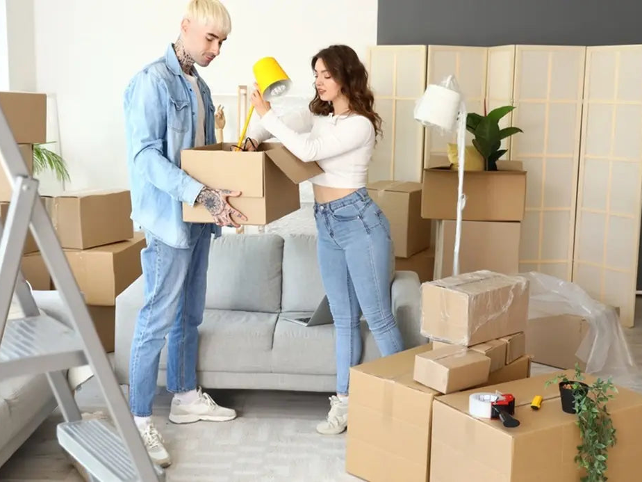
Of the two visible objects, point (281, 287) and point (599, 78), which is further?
point (599, 78)

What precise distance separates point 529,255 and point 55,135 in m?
3.25

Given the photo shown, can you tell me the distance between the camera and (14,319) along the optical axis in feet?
5.38

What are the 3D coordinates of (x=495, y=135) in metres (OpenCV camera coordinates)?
(0.86, -0.52, 4.05)

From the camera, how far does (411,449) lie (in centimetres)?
266

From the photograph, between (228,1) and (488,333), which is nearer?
(488,333)

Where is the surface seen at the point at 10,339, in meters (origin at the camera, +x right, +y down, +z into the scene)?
(-0.56, 0.18, 1.50)

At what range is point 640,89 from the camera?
473cm

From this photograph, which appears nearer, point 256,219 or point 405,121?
point 256,219

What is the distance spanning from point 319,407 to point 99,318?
1322 millimetres

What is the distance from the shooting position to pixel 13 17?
5.28 m

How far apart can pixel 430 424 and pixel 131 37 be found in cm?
389

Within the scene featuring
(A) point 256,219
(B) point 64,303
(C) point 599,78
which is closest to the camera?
(B) point 64,303

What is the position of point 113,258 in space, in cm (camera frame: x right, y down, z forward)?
(-102, 9, 408)

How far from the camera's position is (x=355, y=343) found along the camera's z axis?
3148 mm

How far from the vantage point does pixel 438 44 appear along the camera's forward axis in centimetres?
545

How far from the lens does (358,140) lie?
2.91 meters

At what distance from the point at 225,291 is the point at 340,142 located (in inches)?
41.2

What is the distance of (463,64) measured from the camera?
513cm

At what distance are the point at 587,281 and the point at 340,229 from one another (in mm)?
2728

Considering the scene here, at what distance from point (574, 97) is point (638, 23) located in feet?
2.82

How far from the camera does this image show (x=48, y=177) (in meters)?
5.59

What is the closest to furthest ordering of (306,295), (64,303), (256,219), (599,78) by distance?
(64,303) < (256,219) < (306,295) < (599,78)
